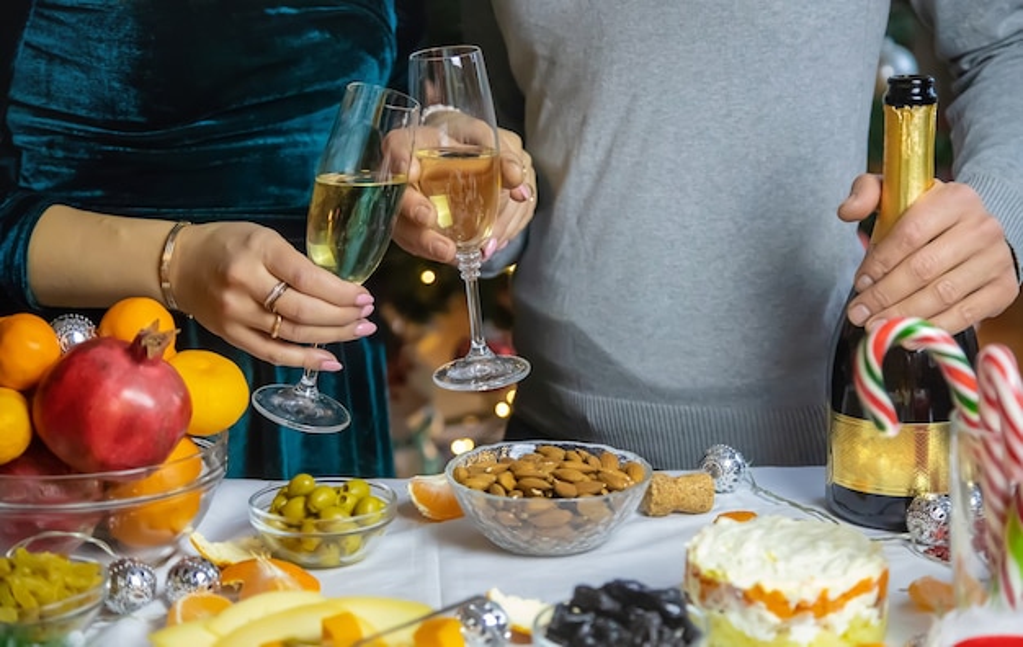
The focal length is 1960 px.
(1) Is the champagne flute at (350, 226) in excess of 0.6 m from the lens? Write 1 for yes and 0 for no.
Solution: 1
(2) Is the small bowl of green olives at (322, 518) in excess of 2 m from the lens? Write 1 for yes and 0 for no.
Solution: 0
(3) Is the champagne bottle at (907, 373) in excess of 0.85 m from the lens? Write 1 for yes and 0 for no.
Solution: 1
